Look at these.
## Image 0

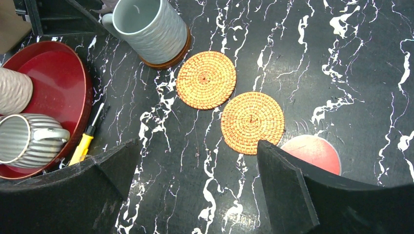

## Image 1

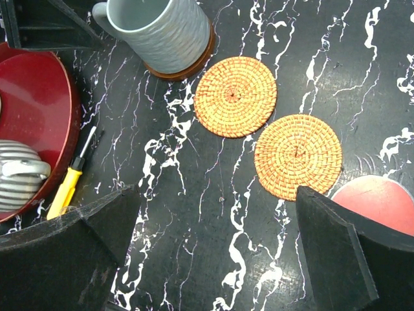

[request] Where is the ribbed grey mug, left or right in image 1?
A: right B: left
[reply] B
